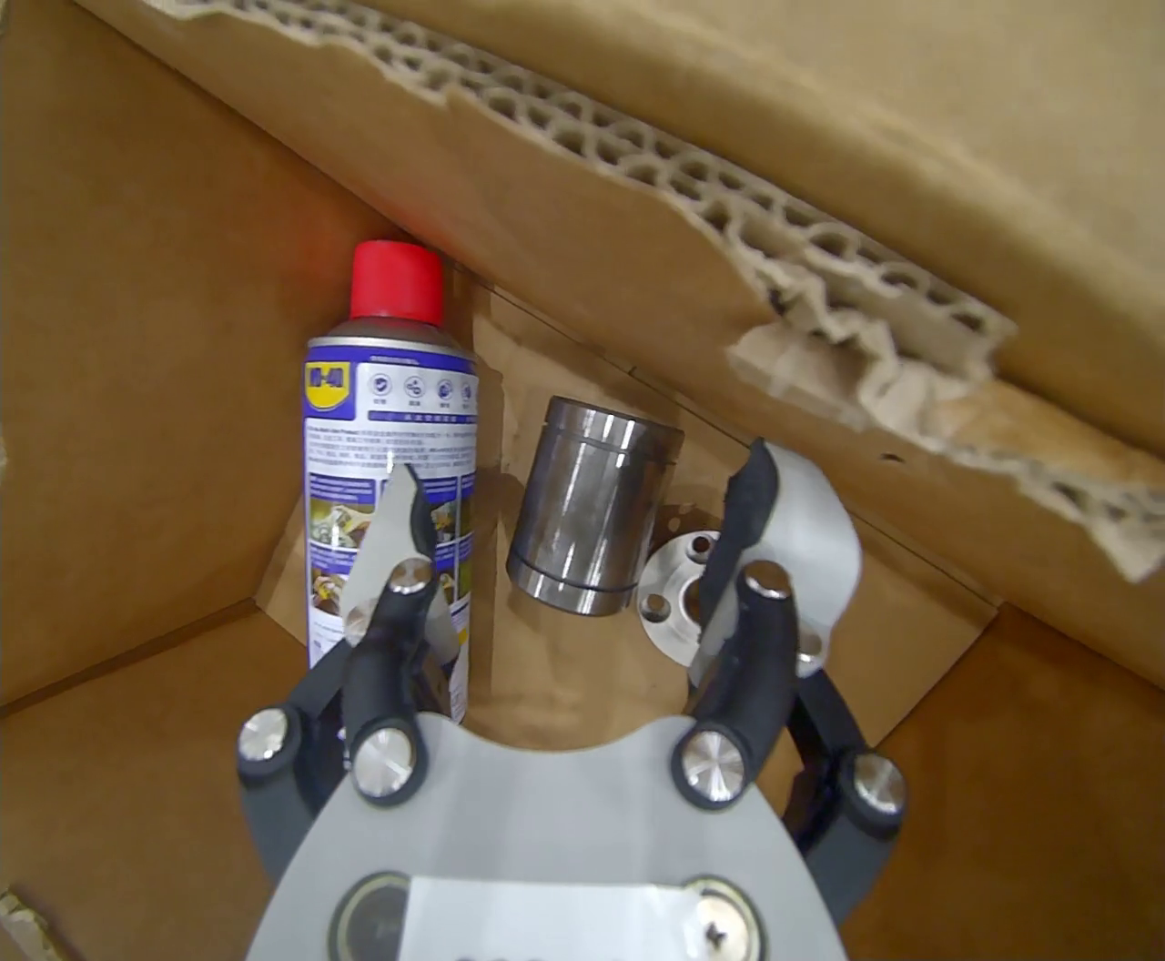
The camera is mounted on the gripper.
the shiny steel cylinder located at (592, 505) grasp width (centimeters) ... 5
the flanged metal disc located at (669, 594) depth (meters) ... 0.16
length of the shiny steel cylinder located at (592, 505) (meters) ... 0.07
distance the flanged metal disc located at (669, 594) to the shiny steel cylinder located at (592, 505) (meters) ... 0.05
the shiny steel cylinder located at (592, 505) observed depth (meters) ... 0.14
